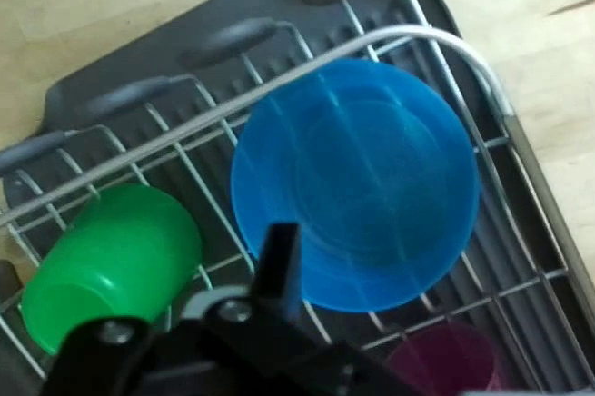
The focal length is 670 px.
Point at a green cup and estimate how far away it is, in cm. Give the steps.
Location: (117, 267)
Opposite edges: (49, 353), (173, 198)
Span in pixels = sqrt((173 - 49)**2 + (353 - 198)**2) = 198 px
Physical span ~ 10.3 cm
Depth = focal length * physical span / span in pixels = 670 * 10.3 / 198 = 34.9 cm
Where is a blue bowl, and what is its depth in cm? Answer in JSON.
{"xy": [352, 158], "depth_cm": 36.7}
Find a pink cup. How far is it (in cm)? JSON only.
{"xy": [441, 361], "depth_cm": 40.9}
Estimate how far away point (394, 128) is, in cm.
35.8
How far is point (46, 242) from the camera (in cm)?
41.7
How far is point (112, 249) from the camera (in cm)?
33.6
